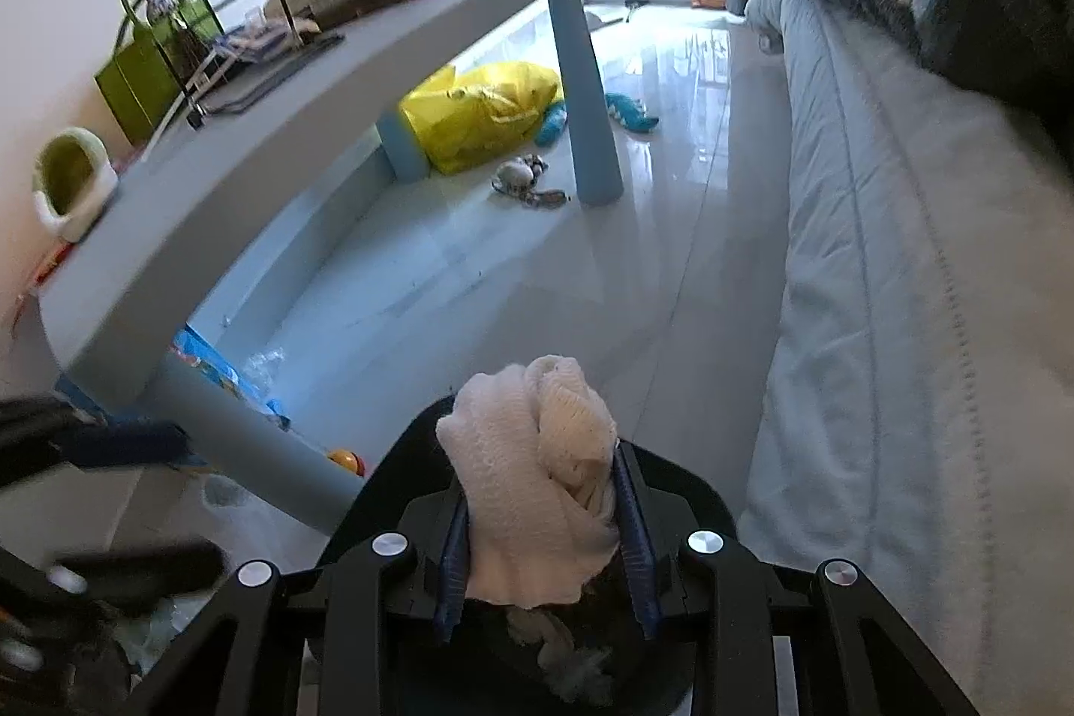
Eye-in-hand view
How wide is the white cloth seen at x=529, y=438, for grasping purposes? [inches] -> 1.2 in.
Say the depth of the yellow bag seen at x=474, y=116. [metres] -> 0.878 m.
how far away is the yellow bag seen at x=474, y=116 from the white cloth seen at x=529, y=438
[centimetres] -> 92.8 cm.
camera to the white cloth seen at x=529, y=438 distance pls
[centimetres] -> 9.7 cm.
